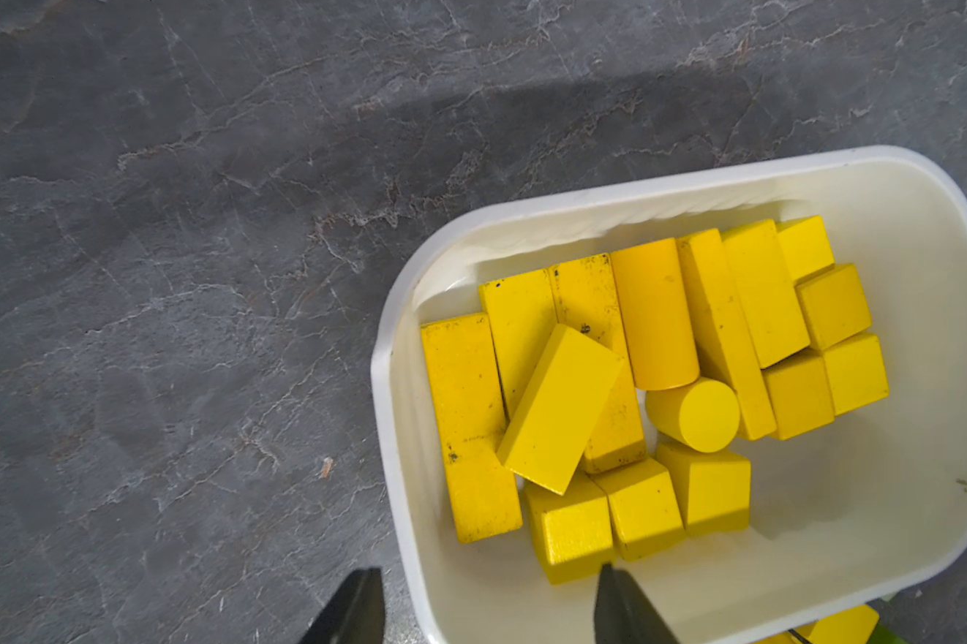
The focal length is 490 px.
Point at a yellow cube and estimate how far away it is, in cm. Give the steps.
Location: (832, 294)
Edges: (823, 273), (843, 339)
Size in the image = sqrt((843 - 823)^2 + (339 - 273)^2) = 69 px
Physical size ≈ 3.0 cm
Distance = focal length * physical size / size in the image = 490 * 3.0 / 69 = 21.3 cm
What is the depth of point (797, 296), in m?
0.219
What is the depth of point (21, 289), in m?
0.195
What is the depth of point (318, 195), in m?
0.213
